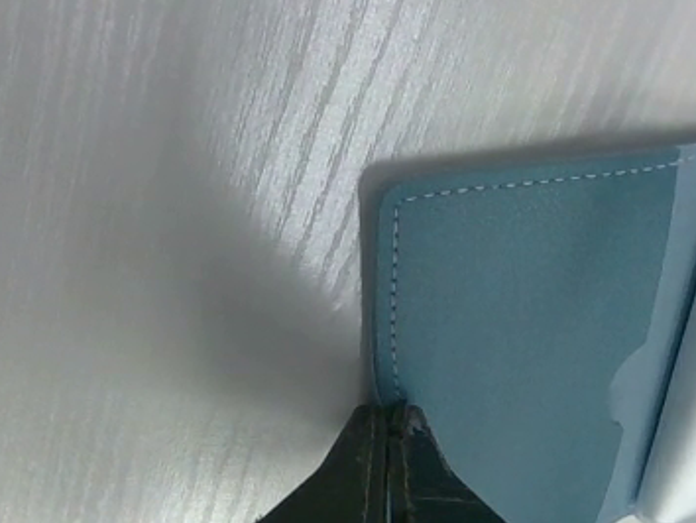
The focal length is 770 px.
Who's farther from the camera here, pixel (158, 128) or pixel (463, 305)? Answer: My answer is pixel (463, 305).
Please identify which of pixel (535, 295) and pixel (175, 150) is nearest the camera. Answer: I'd say pixel (175, 150).
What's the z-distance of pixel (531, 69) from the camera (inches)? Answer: Looks like 5.0 inches.
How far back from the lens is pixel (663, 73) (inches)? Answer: Depth: 5.4 inches.
